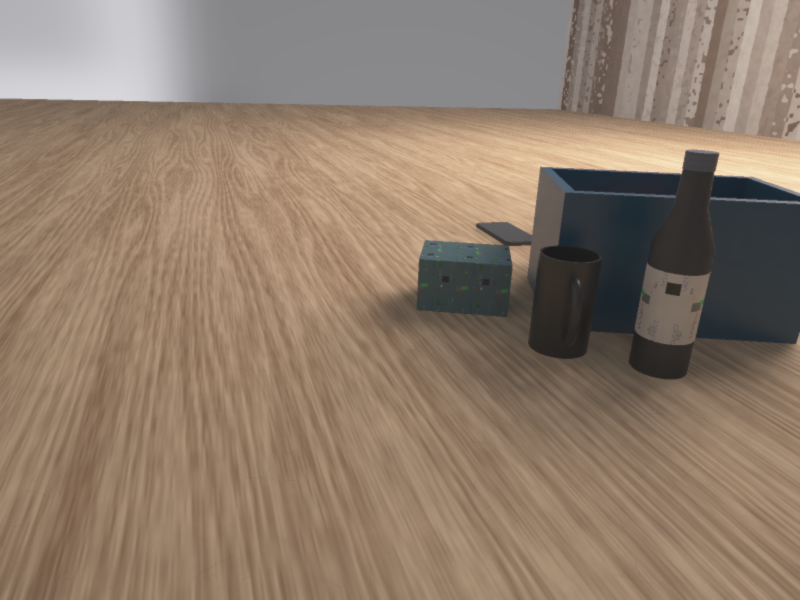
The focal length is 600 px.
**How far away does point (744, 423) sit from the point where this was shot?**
55.8cm

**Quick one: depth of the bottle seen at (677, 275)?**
59.6cm

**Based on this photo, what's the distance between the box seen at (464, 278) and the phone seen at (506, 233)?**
41.9cm

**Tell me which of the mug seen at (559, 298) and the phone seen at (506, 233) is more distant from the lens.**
The phone

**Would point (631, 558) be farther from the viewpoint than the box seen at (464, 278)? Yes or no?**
No

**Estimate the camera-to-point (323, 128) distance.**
308.6cm

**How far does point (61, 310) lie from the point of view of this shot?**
74.8cm

